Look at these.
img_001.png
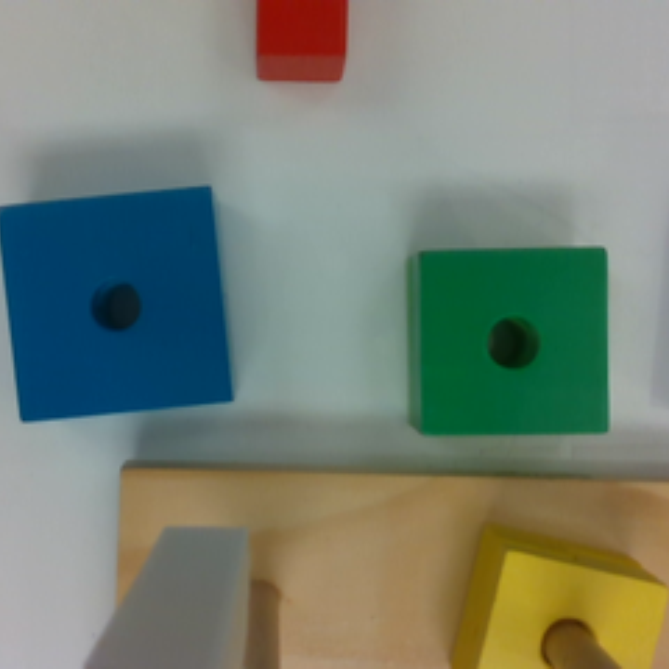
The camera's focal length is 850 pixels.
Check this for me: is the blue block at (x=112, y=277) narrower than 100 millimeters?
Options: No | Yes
Yes
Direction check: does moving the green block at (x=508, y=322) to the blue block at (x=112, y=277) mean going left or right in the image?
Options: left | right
left
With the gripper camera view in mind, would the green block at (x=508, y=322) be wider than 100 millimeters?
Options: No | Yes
No
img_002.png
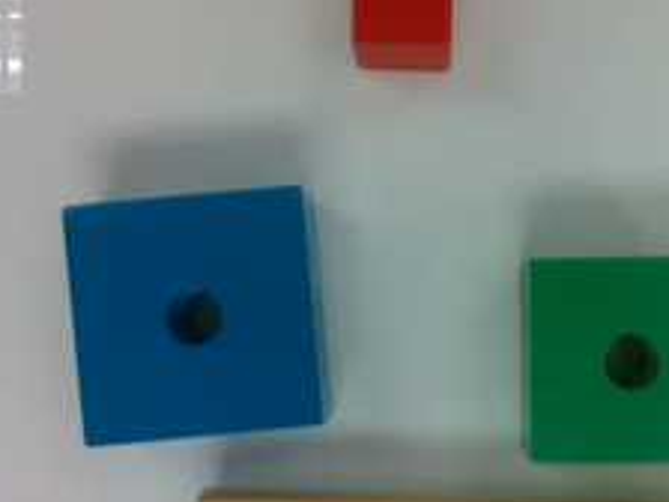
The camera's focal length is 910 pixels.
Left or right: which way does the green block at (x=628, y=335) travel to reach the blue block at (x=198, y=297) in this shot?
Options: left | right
left
